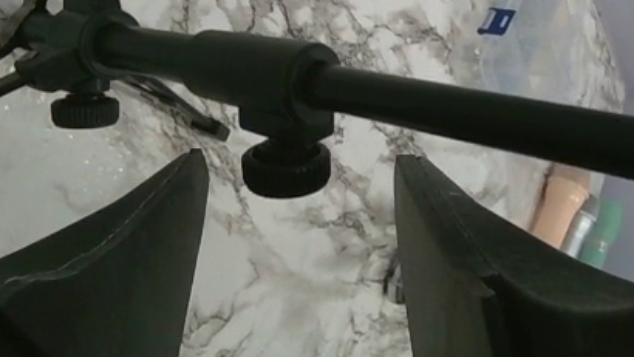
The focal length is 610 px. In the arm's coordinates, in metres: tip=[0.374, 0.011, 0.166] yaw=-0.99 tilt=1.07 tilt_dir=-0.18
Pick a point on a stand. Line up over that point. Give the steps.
Stand: at (286, 85)
Going straight down, the gripper lands at: (304, 170)
Error right in the picture ≈ -0.011 m
Error up in the picture ≈ 0.023 m
Picture right, in the arm's axes = (cos(yaw), sin(yaw)) = (cos(-0.99), sin(-0.99)) = (0.549, -0.836)
Picture up, in the arm's axes = (-sin(yaw), cos(yaw)) = (0.836, 0.549)
Move = error right * picture right + error up * picture up = -0.011 * (0.549, -0.836) + 0.023 * (0.836, 0.549) = (0.013, 0.022) m
Target = tip + move = (0.374, 0.011) + (0.013, 0.022) = (0.387, 0.033) m
Length of the move = sqrt(0.013^2 + 0.022^2) = 0.026 m
Lined up already (within 0.02 m)? 0.026 >= 0.02, so no
